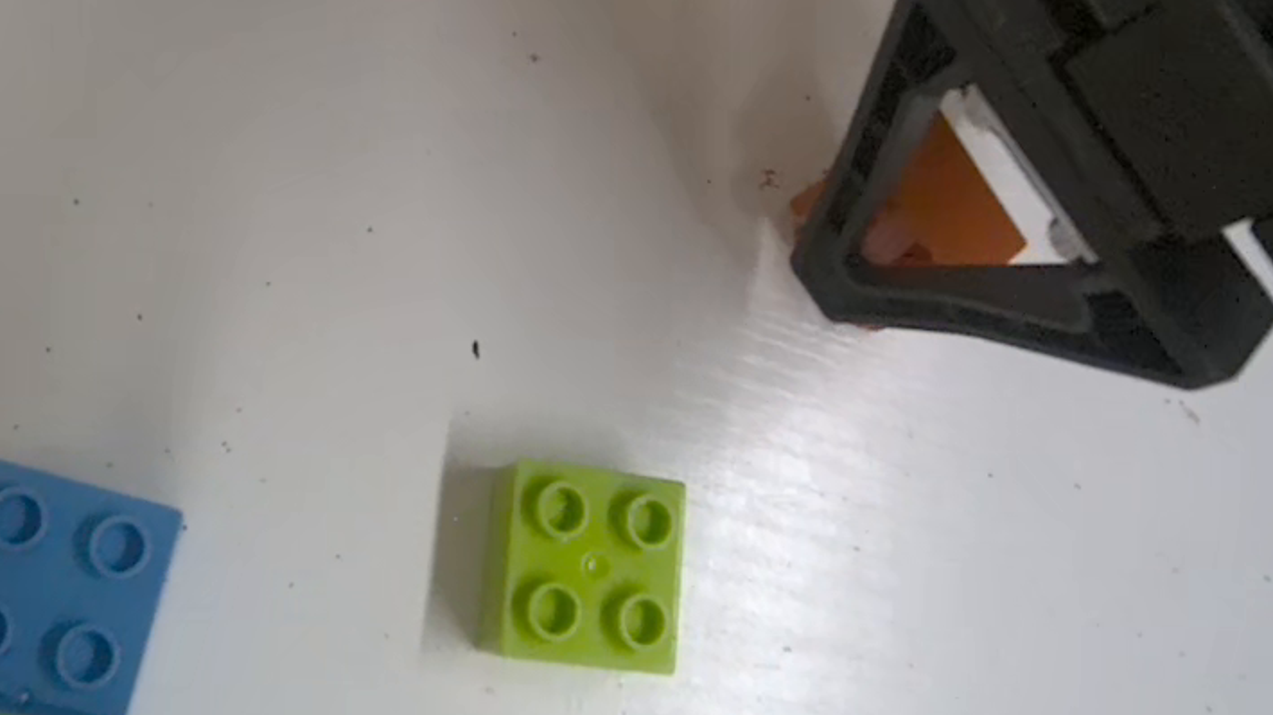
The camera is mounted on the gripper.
Q: Suppose the frame gets spun around a half turn. Would the lime square brick at (588, 530) then be to the left or right of the blue brick at (51, 599)?
A: left
Q: If the blue brick at (51, 599)'s image x-coordinate (increasing rightward) were mistakenly reported using the lime square brick at (588, 530)'s, would the value be too small or too large?
A: too large
